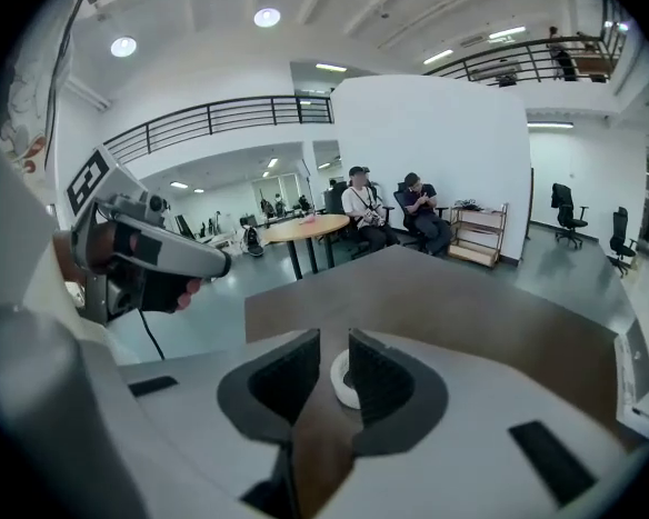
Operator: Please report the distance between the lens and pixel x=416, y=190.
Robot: about 6.1 ft
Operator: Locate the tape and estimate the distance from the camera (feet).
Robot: x=339, y=377, 0.9 ft
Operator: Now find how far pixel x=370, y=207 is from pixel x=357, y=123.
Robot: about 8.1 ft
